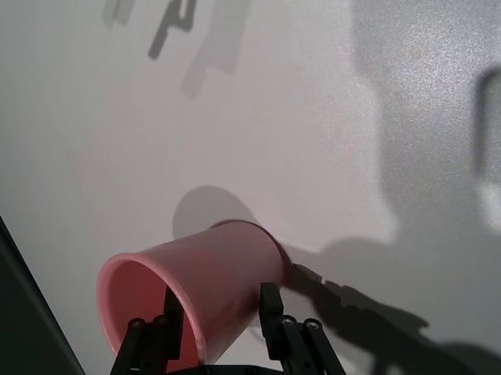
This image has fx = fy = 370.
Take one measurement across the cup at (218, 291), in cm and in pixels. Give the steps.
True size ≈ 10.3 cm
Edge pixels: (103, 328), (285, 271)
Size in the image = √((285 - 103)² + (328 - 271)²) = 191 px
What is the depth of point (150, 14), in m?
0.228
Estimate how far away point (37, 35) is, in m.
0.303
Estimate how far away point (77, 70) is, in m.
0.282
